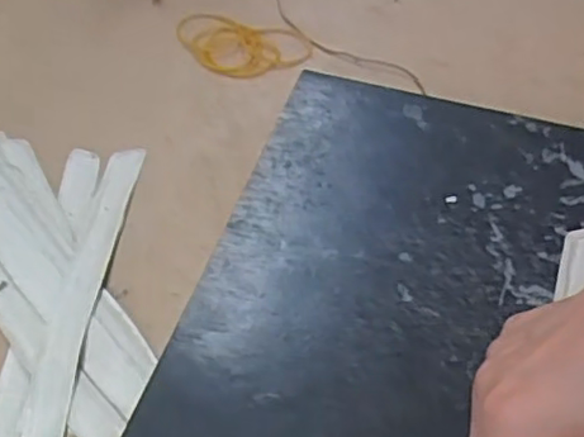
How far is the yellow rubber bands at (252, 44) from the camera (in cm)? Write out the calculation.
Opposite edges: (176, 31), (312, 56)
Physical span ≈ 8.6 cm
Apparent span = √((312 - 176)² + (56 - 31)²) = 138 px
Focal length ≈ 760 px
Distance = focal length · physical span / apparent span = 760 · 8.6 / 138 = 47.4 cm
